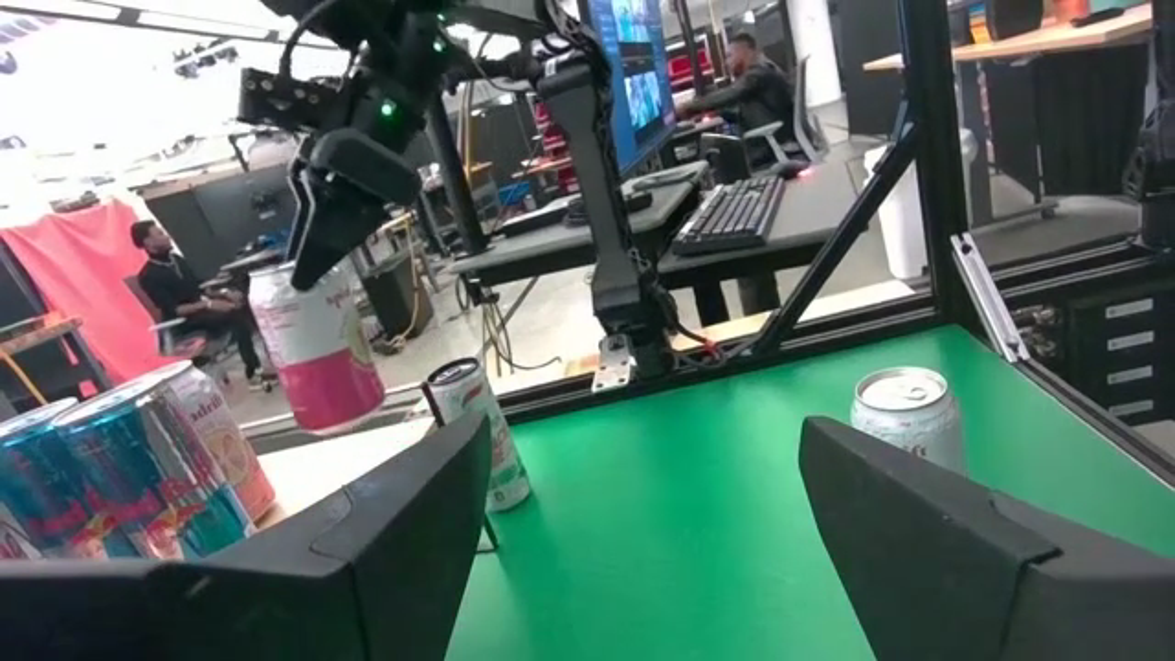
- If the silver can located at (904, 404) slides left in the image, does the sideways gap between it and the white can located at (307, 320) get smaller?
= yes
- If a strip of tape covers one side edge of the picture far enough to hide the white can located at (307, 320) but not the silver can located at (904, 404), which edge is it on: right or left?
= left
